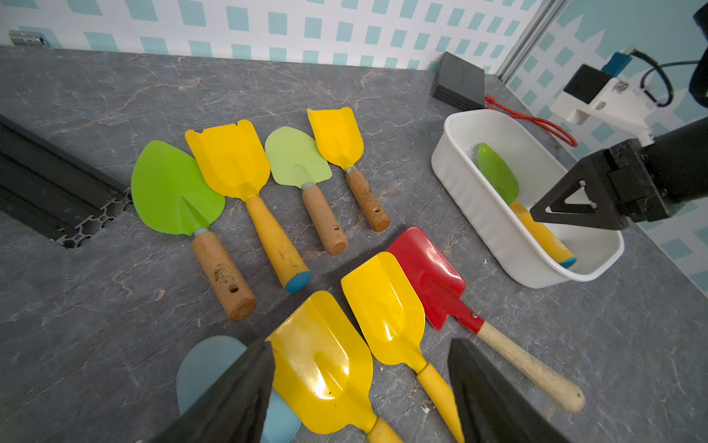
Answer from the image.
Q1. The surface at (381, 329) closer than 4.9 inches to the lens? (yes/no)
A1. No.

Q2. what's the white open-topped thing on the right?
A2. a plastic bin

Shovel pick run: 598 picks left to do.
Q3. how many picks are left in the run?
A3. There are 598 picks left.

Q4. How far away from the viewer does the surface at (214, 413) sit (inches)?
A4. Around 2.4 inches.

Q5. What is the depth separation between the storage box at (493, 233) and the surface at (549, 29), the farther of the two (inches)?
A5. Around 11.5 inches.

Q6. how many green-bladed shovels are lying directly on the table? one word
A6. Two

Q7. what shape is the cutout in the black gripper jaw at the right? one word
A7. Triangle

